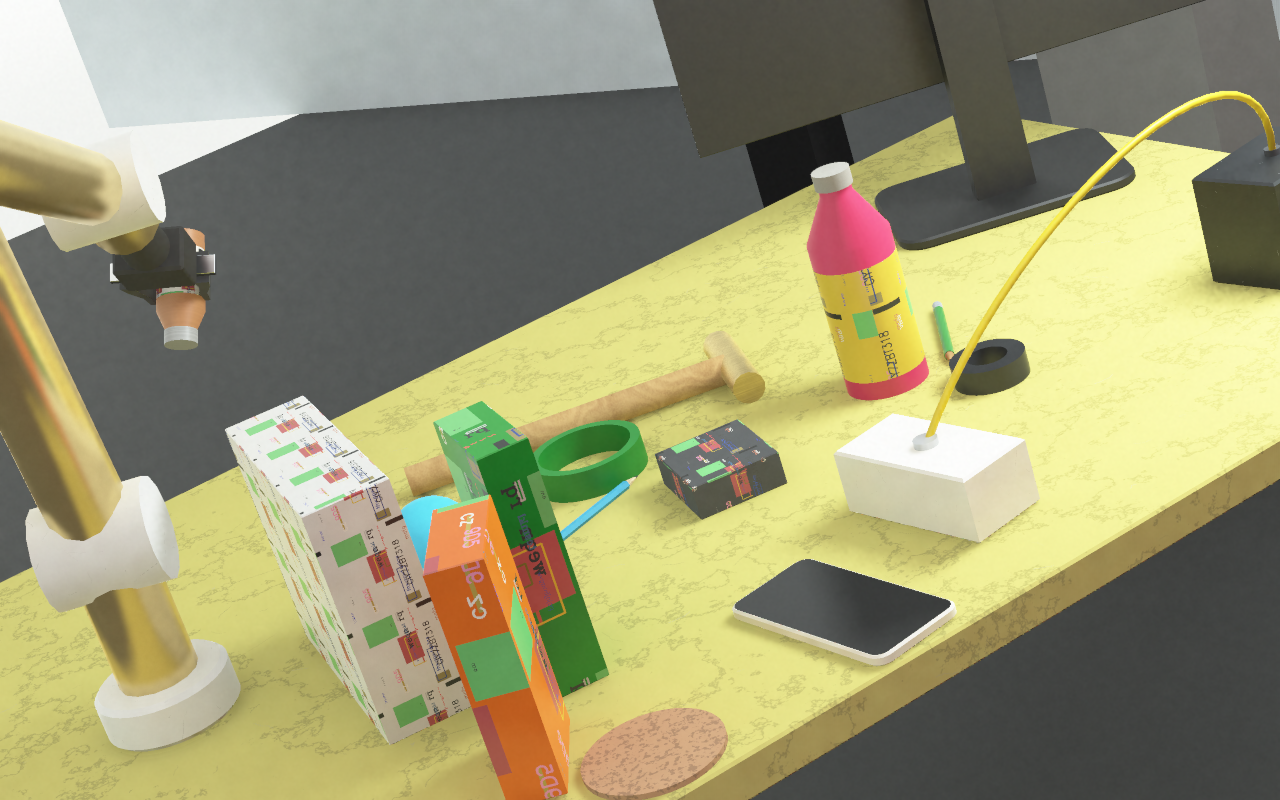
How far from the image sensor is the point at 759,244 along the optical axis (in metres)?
2.28

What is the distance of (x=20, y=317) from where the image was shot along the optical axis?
5.144 feet

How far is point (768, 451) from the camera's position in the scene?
70.15 inches

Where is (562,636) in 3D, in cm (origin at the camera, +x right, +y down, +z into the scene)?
(-5.1, 15.5, 157.9)

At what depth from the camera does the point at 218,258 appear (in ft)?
17.32

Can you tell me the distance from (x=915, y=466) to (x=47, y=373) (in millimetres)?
583

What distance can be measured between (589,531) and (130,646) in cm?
35.2

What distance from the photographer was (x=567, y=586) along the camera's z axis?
5.155 ft

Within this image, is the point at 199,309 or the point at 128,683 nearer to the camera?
the point at 128,683

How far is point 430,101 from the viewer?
19.582 ft

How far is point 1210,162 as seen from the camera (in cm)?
213.0

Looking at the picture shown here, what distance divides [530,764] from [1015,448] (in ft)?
1.32

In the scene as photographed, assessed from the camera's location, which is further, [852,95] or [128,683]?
[852,95]

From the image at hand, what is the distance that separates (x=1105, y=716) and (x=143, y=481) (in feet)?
4.33

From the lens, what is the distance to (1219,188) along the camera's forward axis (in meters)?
1.84

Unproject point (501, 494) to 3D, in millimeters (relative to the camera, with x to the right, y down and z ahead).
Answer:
(-88, 60, 1536)
